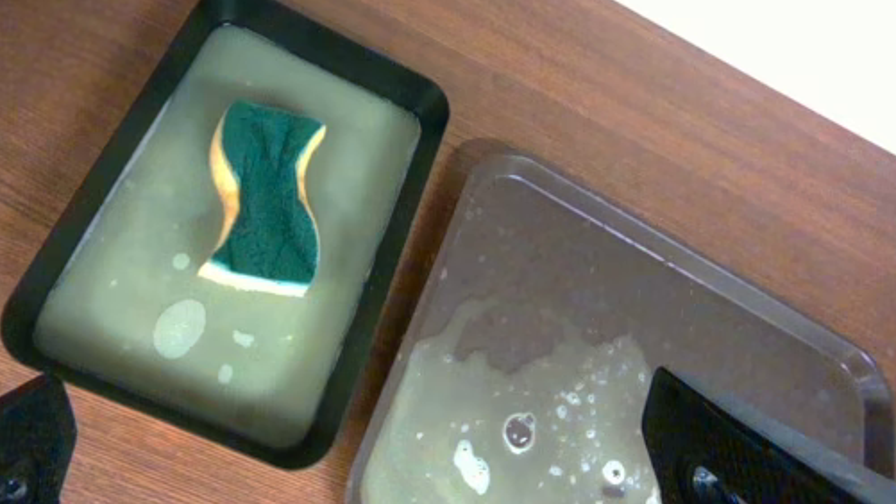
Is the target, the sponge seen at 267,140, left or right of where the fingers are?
Left
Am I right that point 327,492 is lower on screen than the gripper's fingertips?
Yes
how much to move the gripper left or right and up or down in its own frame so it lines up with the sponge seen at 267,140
Left: 6.0 cm, down: 5.8 cm
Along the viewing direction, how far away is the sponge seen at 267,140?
37.0 cm
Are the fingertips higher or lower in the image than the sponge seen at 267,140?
Lower
